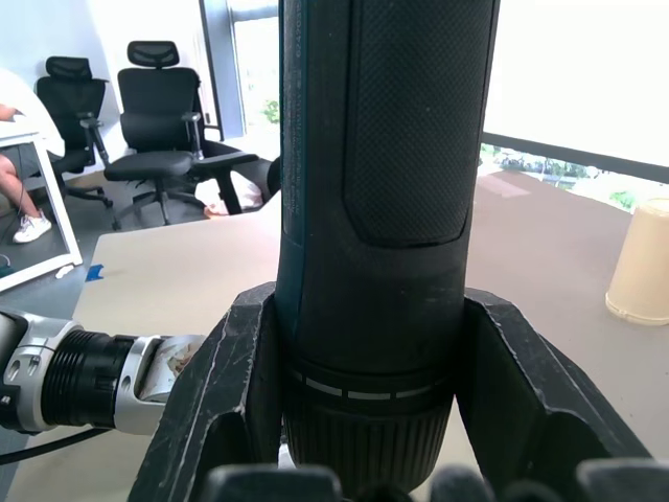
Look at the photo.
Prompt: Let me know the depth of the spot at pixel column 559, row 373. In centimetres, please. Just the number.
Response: 6.1

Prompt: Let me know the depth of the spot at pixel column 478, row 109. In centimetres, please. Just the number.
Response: 6.6

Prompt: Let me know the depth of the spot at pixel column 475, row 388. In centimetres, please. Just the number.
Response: 7.6

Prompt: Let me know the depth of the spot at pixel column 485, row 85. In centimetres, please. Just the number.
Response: 6.7

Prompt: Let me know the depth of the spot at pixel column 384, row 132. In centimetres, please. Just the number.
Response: 6.2

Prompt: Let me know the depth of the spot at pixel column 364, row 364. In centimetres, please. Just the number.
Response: 7.4

